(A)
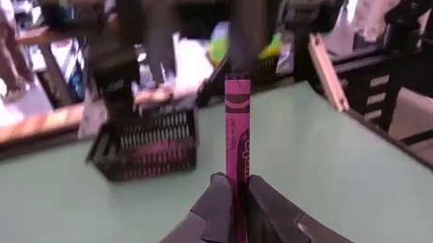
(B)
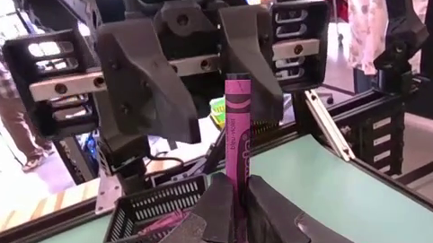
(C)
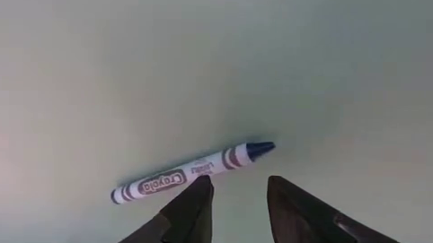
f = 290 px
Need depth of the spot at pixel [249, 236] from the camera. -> approx. 16.1 centimetres
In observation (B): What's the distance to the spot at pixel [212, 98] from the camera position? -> approx. 19.0 centimetres
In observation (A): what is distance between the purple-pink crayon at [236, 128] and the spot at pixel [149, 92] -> approx. 52.7 centimetres
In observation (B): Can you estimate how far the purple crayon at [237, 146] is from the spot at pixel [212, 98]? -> approx. 9.6 centimetres
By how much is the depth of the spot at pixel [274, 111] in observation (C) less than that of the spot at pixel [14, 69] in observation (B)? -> 3.6 centimetres
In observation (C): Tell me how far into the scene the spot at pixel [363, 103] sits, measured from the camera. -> approx. 10.3 centimetres
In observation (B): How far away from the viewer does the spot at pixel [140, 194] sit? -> approx. 48.0 centimetres
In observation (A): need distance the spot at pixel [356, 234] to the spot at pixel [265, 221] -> approx. 27.9 centimetres
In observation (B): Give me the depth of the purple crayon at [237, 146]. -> approx. 9.7 centimetres
